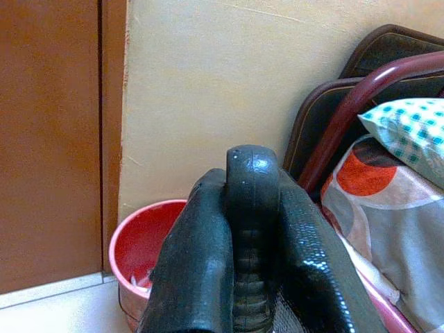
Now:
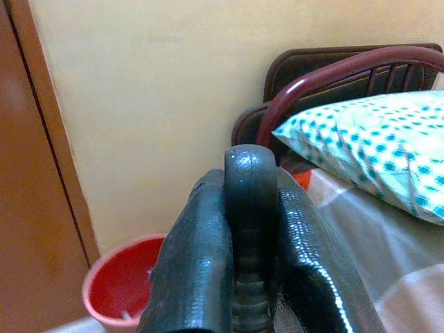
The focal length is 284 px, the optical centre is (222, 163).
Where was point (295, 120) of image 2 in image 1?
[390, 107]
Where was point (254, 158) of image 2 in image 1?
moved
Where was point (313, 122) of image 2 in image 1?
[417, 115]
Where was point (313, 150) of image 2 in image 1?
[409, 146]
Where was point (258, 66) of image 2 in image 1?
[350, 34]
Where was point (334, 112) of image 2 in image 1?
[443, 109]
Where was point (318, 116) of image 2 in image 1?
[424, 109]
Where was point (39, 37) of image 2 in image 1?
out of view
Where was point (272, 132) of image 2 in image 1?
[358, 115]
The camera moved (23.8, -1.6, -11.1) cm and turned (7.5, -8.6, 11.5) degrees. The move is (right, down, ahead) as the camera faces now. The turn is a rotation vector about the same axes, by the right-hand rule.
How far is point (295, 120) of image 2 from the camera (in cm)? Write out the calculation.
Same point in image 1: (390, 107)
Lens distortion: small
Without the rotation = (390, 107) rotated by (-7.5, 8.6, -11.5) degrees = (435, 102)
Disparity in x = 435 - 295 = 140 px
Pixels from centre = 435 - 222 = 213 px
Depth = (focal length * move right - pixels from centre * move ahead) / disparity = (284 * 23.8 - 213 * (-11.1)) / 140 = (6759.2 - (-2364.3)) / 140 = 9123.5 / 140 = 65.2 cm
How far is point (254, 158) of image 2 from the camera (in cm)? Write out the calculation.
Same point in image 1: it moved, so can't triangulate
Depth: about 7.2 cm
